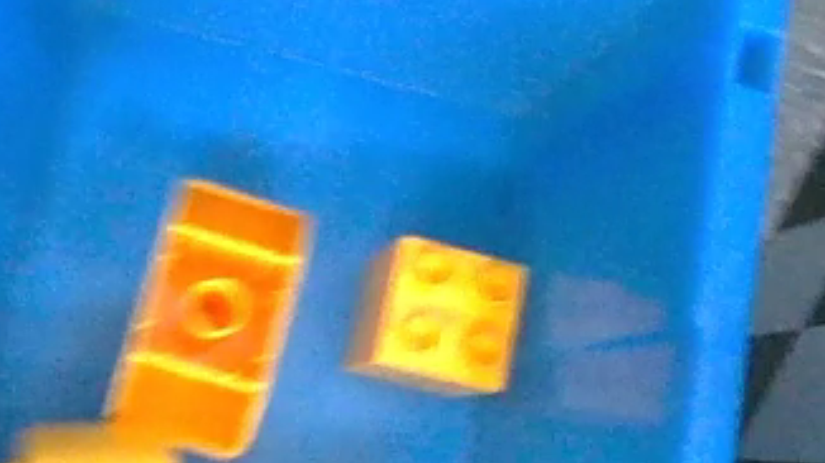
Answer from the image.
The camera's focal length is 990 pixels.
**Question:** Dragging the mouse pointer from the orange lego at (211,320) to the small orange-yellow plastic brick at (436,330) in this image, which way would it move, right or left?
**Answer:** Right.

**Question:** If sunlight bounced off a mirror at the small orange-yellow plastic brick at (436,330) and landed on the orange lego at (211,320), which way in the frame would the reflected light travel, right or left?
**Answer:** Left.

